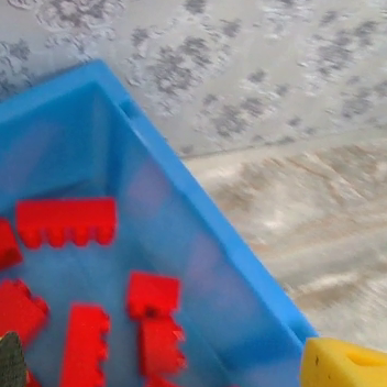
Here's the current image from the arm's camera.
I need to center on the legos seen at (84, 360). Shift left or right?
left
Before grasping the bin seen at (235, 265), does the gripper need to go left?
no
How far does the hand have to reach forward to get level with the legos seen at (84, 360)? Roughly is fine.
about 11 centimetres
